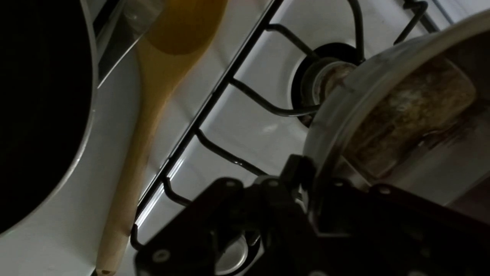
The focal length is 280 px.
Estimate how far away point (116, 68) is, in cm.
22.3
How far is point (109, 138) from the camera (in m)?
0.24
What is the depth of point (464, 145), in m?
0.17
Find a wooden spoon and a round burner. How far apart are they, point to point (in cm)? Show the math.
Wooden spoon: pixel (174, 44), depth ≈ 21.9 cm
Round burner: pixel (320, 74), depth ≈ 29.7 cm
Offset across the image ≈ 13.5 cm
Depth offset = 29.7 − 21.9 = 7.8 cm
Total distance = √(offset across the image² + depth offset²) = √(13.5² + 7.8²) = 15.6 cm
